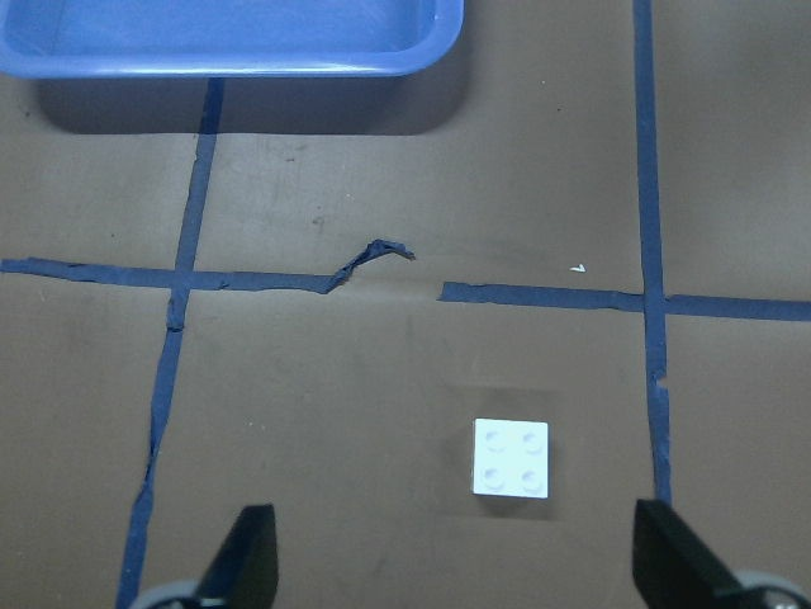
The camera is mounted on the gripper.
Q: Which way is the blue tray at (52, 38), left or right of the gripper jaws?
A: Easy: left.
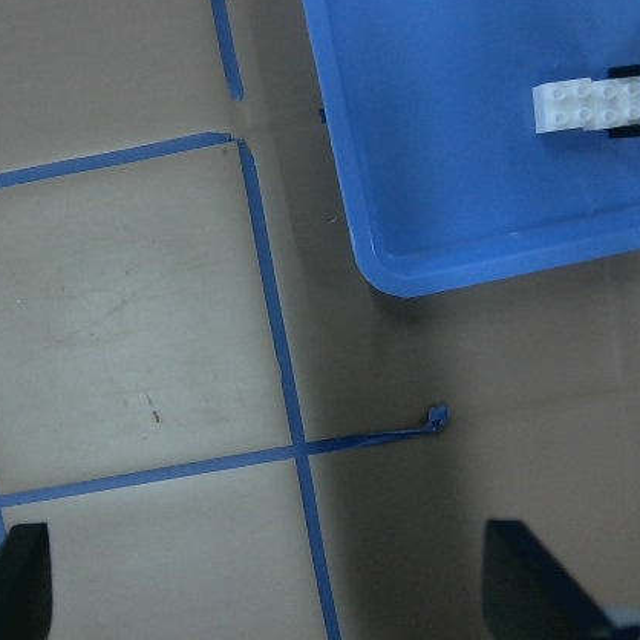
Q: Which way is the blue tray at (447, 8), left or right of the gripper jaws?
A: Easy: right.
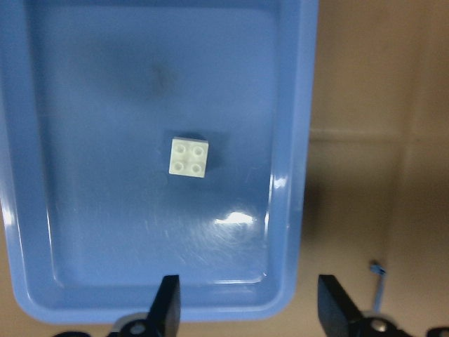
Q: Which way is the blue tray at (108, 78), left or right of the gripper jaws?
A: Easy: left.
